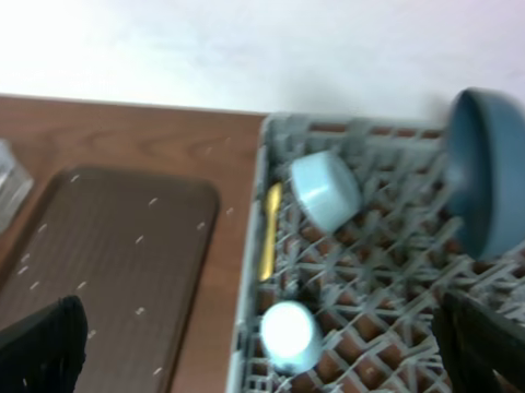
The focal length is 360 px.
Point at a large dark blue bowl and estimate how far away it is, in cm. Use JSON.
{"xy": [489, 126], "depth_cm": 34.9}
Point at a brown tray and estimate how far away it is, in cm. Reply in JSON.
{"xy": [109, 249], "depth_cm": 55.4}
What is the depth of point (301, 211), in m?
0.566
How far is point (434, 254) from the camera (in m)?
0.513
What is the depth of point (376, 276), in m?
0.502
